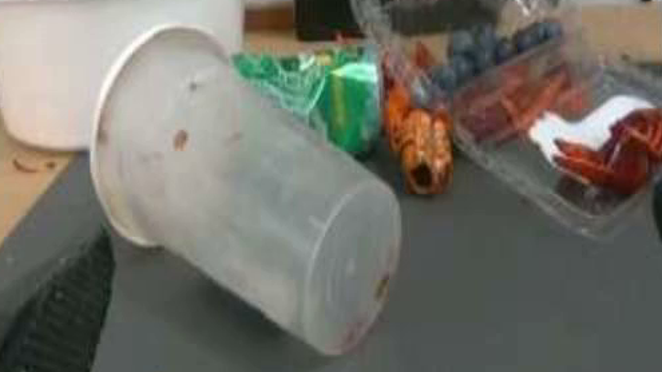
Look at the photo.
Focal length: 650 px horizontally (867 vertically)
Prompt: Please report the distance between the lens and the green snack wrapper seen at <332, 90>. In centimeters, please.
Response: Maybe 41.3 cm.

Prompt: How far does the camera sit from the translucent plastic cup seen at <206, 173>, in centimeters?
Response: It's 27.4 cm away.

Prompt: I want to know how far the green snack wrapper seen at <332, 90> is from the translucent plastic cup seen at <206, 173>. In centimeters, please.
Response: 15.5 cm

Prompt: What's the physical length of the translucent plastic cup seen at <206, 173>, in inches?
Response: About 6.0 in, I think.

